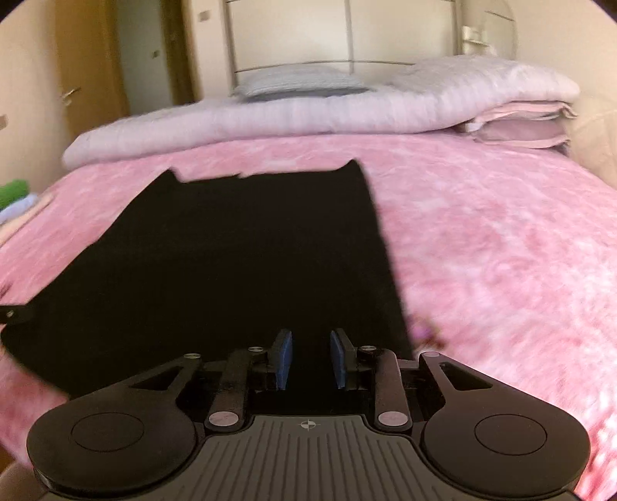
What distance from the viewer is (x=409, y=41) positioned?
154.6 cm

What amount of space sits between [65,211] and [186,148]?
403 mm

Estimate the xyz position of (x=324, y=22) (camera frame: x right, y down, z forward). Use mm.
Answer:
(115, -1745, 1507)

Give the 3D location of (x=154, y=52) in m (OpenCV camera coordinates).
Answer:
(-1.838, -2.543, 2.330)

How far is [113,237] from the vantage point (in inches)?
13.21

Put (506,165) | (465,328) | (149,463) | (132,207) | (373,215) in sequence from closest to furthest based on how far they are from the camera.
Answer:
(149,463) → (465,328) → (373,215) → (132,207) → (506,165)

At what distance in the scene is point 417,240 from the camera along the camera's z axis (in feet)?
1.002

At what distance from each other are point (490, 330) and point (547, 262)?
161 millimetres

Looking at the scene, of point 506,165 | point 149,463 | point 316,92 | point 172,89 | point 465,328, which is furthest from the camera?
point 172,89

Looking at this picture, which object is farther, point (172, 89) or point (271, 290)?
point (172, 89)

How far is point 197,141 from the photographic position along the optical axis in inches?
29.35

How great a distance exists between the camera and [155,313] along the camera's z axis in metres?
0.205

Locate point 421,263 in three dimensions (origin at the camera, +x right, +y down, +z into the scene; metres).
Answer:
(0.112, -0.003, 0.270)

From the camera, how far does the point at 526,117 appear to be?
0.608m

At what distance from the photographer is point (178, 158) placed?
0.681 metres

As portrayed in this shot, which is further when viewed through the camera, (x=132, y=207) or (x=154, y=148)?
(x=154, y=148)

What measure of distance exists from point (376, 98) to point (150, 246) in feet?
2.195

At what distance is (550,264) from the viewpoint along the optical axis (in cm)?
24.9

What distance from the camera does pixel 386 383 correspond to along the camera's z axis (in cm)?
7.3

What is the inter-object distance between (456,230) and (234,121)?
65.5 cm

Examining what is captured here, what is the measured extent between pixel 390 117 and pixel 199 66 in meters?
1.849

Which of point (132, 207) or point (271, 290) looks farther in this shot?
point (132, 207)

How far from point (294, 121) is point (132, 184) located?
44.7 centimetres
